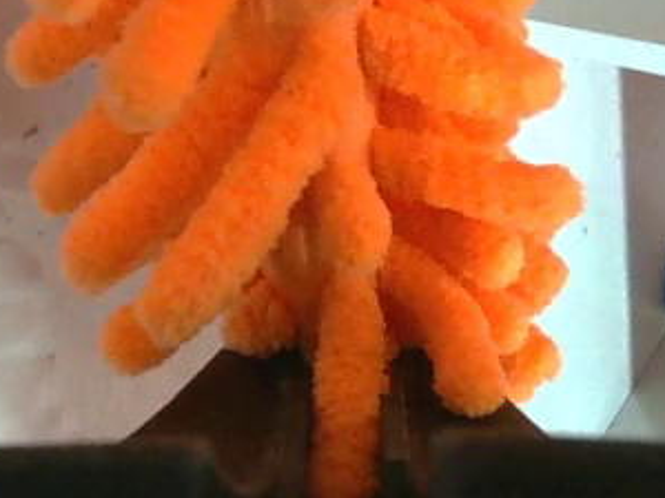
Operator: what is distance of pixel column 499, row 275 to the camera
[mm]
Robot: 102 millimeters
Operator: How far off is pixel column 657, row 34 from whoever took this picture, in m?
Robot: 0.249 meters
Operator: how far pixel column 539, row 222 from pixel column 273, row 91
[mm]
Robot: 35 millimeters
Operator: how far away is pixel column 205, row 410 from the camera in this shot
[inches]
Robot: 3.4 inches
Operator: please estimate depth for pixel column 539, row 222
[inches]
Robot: 3.9 inches
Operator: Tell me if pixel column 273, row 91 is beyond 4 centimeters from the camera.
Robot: Yes
